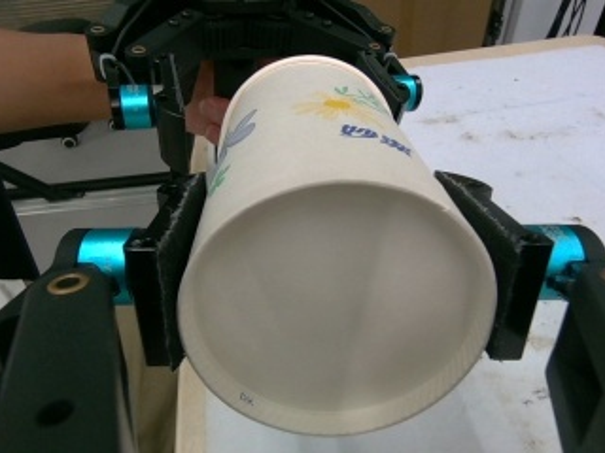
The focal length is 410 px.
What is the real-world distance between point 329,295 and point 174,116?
0.284 ft

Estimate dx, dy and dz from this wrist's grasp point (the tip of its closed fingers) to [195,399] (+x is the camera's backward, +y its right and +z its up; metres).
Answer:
(-0.094, -0.059, -0.082)

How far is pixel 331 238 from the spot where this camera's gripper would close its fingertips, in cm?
4.7

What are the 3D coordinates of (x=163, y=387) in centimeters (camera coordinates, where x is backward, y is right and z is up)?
(-32.3, -11.1, -12.9)

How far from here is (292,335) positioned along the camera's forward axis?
0.246 feet

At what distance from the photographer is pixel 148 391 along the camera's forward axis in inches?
12.65

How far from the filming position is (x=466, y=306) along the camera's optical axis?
2.91 inches

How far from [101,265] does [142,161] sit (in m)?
1.674

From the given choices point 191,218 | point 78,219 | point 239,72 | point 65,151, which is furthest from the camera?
point 65,151

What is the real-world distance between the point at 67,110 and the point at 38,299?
301 millimetres

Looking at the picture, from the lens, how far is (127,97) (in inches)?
6.08

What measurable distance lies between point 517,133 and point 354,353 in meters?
0.378

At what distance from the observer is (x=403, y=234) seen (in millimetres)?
66

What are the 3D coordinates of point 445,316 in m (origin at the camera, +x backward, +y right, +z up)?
(-0.075, 0.025, -0.016)

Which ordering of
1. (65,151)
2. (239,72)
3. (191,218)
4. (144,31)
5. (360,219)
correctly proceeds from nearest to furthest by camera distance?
(360,219)
(191,218)
(144,31)
(239,72)
(65,151)

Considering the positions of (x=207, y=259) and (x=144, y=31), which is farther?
(x=144, y=31)

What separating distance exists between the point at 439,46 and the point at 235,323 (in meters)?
2.046

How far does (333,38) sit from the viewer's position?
172 mm

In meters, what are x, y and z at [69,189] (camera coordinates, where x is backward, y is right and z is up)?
(-1.456, -0.849, 0.134)

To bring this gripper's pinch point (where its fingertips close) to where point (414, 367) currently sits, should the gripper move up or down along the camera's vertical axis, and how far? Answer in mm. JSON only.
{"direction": "down", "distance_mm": 21}

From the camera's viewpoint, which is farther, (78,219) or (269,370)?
(78,219)

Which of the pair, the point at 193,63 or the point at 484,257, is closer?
the point at 484,257

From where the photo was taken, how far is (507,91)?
1.487ft

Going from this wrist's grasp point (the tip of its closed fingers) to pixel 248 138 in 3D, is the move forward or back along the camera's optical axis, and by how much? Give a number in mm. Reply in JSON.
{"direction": "back", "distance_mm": 27}

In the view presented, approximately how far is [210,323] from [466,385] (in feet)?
0.571

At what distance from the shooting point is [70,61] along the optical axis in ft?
0.922

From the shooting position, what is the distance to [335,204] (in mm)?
63
